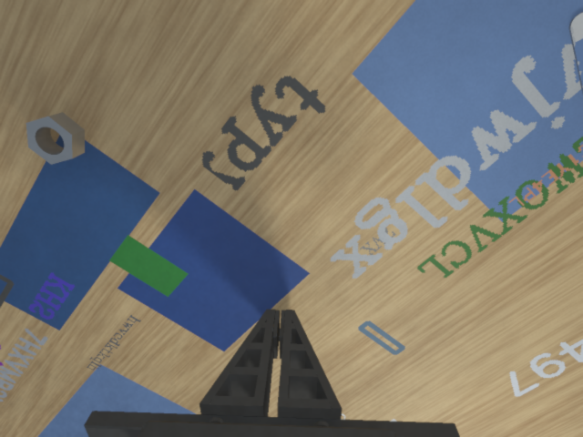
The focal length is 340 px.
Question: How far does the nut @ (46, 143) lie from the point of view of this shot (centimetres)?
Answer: 13.1

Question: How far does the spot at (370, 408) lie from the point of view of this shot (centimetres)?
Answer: 20.2

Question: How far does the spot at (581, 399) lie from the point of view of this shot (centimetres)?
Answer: 19.2

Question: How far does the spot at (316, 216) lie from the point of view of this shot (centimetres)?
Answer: 14.6

